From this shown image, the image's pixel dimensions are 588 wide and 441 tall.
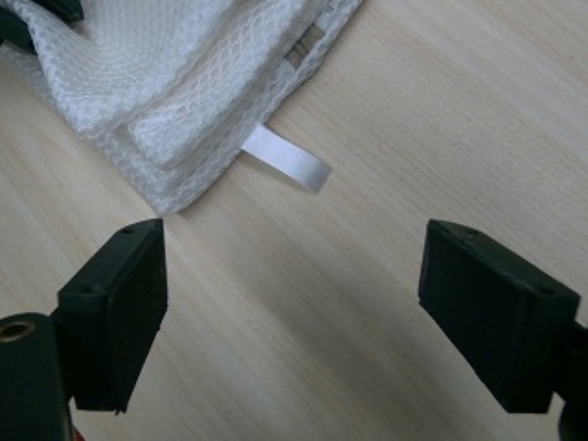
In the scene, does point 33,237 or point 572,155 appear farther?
point 33,237

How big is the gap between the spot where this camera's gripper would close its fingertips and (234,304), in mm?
42

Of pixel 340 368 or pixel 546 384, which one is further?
pixel 340 368

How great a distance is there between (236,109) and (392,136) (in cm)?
5.6

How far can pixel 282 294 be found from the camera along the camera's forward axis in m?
0.140

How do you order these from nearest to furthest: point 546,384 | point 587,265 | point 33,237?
point 546,384, point 587,265, point 33,237

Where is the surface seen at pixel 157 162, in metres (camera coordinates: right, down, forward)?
(-0.050, -0.021, 0.142)

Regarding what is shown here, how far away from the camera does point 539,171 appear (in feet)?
0.436

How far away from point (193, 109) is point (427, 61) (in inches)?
3.26

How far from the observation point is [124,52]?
151 millimetres

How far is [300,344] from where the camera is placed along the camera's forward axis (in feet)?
0.452

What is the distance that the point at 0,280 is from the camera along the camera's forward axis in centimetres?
15.5

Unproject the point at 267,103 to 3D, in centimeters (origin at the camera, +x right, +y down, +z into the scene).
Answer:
(-1.0, -4.2, 14.3)

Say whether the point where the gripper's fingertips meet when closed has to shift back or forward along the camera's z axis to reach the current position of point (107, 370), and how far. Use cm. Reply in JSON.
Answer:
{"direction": "back", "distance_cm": 4.6}

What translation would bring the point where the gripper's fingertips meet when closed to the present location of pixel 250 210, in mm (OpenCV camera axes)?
(-14, -10, 31)

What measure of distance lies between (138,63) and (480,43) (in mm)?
122

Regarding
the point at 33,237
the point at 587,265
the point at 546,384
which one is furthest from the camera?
the point at 33,237

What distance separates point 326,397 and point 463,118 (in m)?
0.104

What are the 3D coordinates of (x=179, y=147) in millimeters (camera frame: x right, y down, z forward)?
(-42, -26, 141)

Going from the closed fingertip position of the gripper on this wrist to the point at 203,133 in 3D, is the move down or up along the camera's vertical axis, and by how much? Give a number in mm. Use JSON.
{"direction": "up", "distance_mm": 38}

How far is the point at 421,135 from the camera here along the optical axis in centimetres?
13.8

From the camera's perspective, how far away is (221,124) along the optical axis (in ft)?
0.473

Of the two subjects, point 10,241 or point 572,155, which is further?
point 10,241

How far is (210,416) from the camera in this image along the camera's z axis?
140 mm

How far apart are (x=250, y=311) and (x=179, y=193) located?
2.00 inches

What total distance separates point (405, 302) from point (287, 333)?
0.041m

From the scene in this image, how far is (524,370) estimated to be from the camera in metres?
0.072
